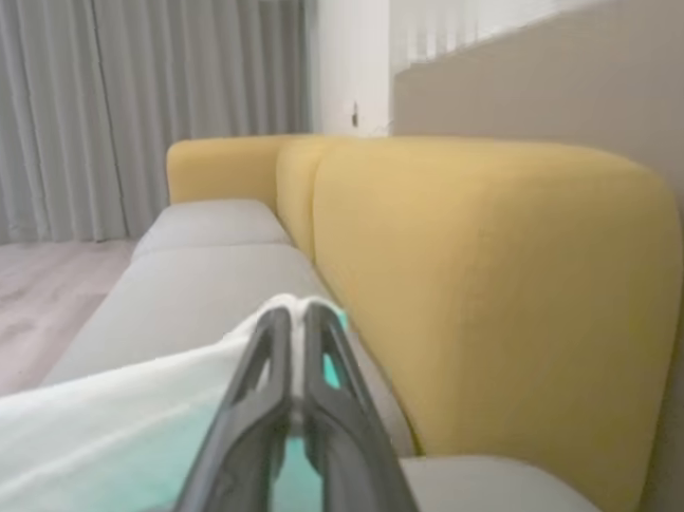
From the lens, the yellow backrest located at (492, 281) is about 24.8 in away.
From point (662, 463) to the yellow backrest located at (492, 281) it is 15.0 in.
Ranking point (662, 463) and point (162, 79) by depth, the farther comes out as point (162, 79).
